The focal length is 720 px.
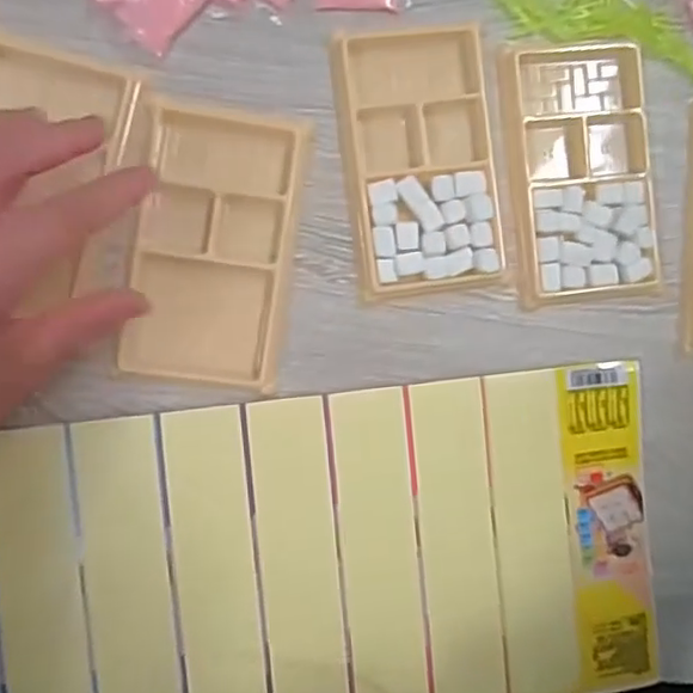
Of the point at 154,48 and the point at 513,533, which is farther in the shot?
the point at 513,533

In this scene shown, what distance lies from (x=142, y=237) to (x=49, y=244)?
0.079m

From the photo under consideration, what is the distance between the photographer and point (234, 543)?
365 millimetres

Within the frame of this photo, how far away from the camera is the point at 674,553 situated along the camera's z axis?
0.392 meters

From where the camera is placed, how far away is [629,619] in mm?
385

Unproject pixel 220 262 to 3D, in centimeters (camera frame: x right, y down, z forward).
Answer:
(-6.0, -4.1, 35.3)

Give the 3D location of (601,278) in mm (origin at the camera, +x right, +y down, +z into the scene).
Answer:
(132, -35, 361)

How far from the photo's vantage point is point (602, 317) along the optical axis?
0.377 meters

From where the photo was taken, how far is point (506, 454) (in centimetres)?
37.1

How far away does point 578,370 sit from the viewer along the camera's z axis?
0.369 meters

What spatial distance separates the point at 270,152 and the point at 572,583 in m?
0.270

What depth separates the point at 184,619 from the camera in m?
0.370

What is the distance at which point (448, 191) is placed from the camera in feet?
1.158

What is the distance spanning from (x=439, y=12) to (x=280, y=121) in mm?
100

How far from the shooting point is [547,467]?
0.376 m

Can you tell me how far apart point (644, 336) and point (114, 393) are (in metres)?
0.272

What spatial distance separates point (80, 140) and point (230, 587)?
219mm

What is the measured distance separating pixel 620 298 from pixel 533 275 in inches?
1.97

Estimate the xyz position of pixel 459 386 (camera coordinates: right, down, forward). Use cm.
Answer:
(5.8, 2.0, 36.5)
